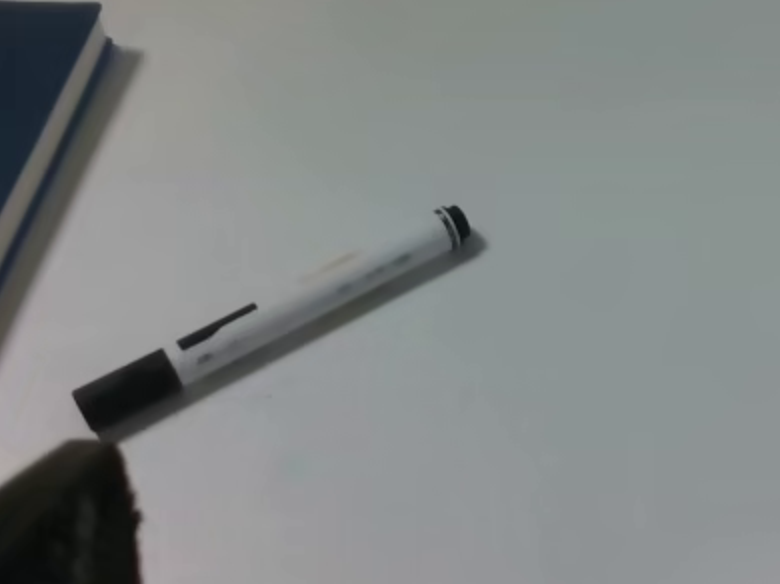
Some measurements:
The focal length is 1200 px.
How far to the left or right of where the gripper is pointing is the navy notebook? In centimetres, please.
I'd say 21.8 centimeters to the left.

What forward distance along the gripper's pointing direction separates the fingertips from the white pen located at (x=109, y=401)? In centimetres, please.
Roughly 24.2 centimeters ahead of the tips.

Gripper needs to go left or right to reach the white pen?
Left!

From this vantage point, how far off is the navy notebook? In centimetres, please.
Looks like 47.5 centimeters.

